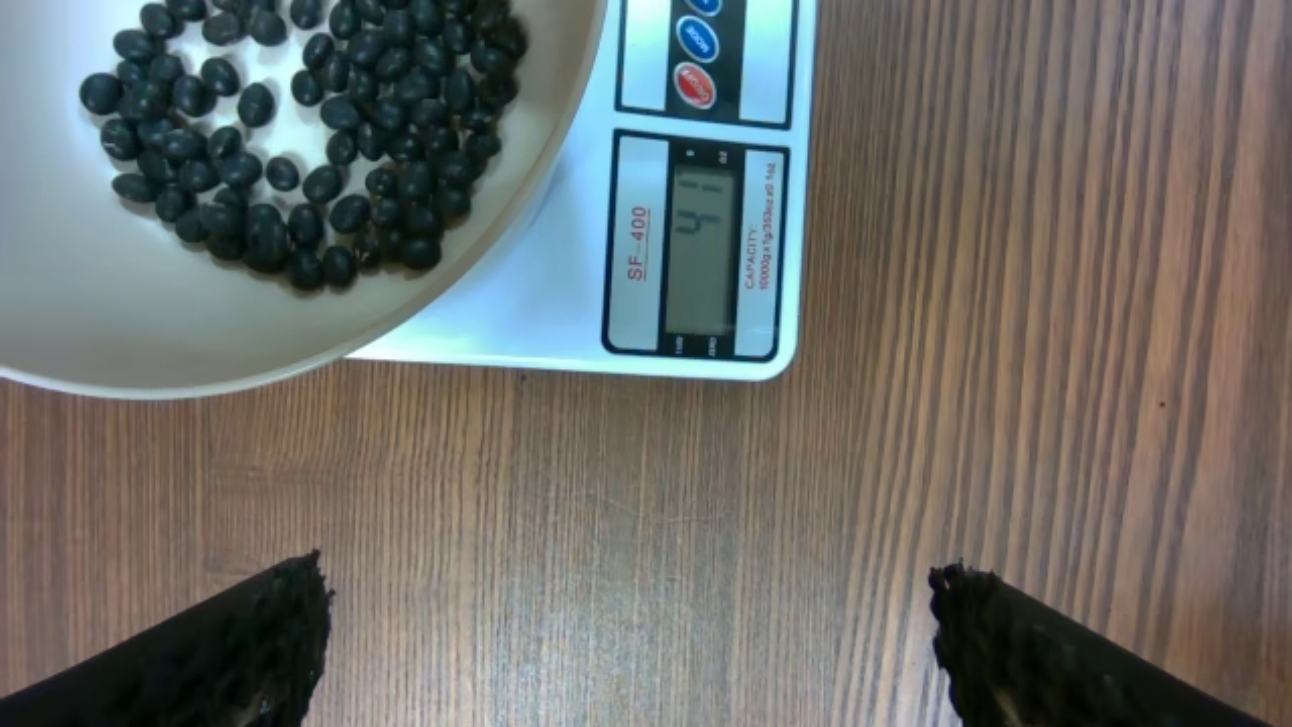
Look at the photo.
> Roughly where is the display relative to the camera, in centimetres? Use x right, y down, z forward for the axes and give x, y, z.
(1.6, -3.7, 20.2)
